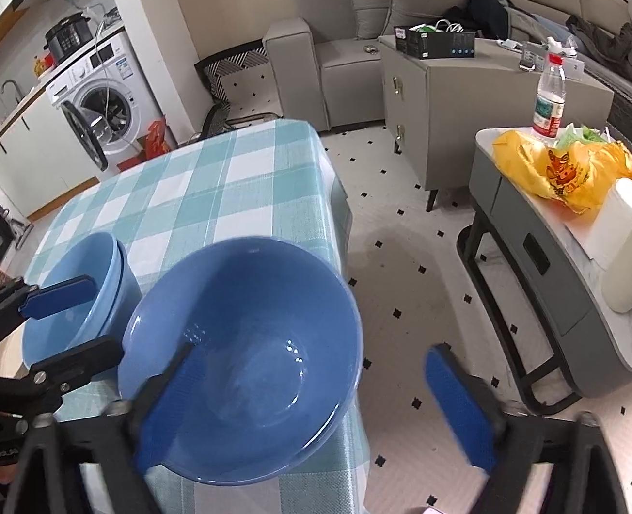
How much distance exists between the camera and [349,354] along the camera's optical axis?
0.523 feet

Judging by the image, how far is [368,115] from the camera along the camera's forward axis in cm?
123.1

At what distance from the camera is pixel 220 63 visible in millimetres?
1562

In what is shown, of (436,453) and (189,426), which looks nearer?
(189,426)

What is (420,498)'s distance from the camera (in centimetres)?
44.4

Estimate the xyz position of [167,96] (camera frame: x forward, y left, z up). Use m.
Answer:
(1.243, 0.769, 0.843)

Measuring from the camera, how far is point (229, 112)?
1777 millimetres

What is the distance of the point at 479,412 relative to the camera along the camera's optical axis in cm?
6.8

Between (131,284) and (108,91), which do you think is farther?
(108,91)

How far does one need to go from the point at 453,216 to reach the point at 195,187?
772mm

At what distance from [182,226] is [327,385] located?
31.0 centimetres

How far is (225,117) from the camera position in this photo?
1708 millimetres

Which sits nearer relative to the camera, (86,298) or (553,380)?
(86,298)

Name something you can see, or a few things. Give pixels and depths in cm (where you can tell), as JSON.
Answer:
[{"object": "yellow bag", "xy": [563, 168]}, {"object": "white dotted floor", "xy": [403, 271], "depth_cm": 79.6}, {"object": "grey coffee table", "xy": [559, 246], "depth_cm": 36.0}]

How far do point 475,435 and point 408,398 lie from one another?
608 mm

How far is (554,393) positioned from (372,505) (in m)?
0.51

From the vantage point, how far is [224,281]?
23.3cm

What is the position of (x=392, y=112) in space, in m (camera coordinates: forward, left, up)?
(0.918, -0.264, 0.501)
